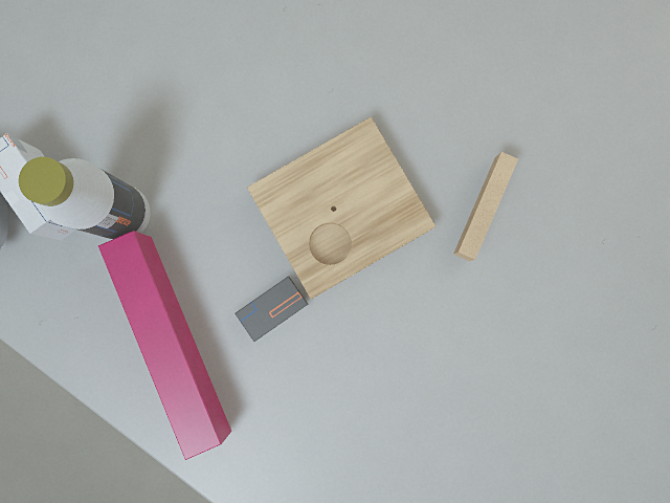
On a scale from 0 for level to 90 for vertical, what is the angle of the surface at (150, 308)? 0°
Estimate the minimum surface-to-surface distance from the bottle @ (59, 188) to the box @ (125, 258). 0.5 centimetres
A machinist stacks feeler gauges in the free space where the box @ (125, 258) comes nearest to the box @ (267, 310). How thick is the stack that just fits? 4.2 centimetres
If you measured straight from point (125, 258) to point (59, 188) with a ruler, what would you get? 11.0 centimetres
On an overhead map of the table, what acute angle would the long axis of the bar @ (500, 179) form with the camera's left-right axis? 66°
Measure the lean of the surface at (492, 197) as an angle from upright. 90°
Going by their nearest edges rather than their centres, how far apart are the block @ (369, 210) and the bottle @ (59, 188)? 8.9 centimetres
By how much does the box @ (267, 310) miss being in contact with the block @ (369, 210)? 0.5 centimetres
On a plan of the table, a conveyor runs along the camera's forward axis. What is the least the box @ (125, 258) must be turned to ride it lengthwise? 24°
